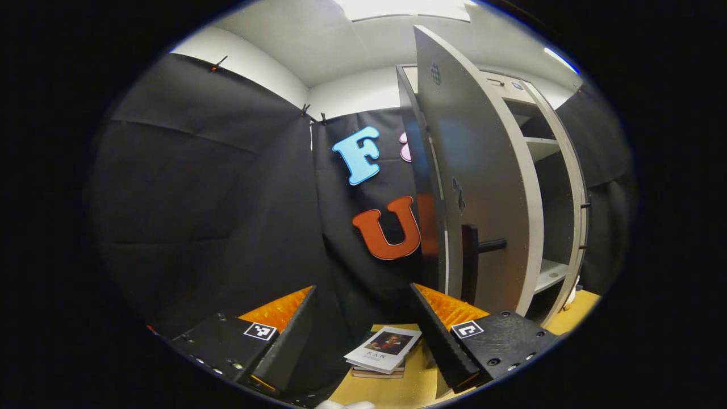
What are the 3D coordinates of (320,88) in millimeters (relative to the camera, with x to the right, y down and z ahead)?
(-444, -1392, 1462)

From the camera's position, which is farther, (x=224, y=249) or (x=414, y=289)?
(x=224, y=249)

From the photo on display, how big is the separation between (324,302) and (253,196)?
0.659 m

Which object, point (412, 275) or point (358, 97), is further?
point (358, 97)

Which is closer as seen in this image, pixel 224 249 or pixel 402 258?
pixel 224 249

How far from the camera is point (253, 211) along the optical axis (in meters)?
0.573

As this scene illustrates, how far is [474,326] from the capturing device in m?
0.061

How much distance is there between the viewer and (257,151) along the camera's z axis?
0.601 m

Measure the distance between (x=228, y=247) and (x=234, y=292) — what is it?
0.580 feet

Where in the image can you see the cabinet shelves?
(545, 149)

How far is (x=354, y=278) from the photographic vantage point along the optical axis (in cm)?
90.6

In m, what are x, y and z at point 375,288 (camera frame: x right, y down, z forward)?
(0.065, 0.497, 0.890)

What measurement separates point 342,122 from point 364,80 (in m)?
0.911

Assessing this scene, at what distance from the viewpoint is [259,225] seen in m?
0.584

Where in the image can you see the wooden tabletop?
[392,389]

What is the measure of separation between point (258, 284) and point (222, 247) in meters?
0.199

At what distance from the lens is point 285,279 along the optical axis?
63.4cm

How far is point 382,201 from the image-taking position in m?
0.892

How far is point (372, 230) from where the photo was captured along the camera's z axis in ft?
2.966
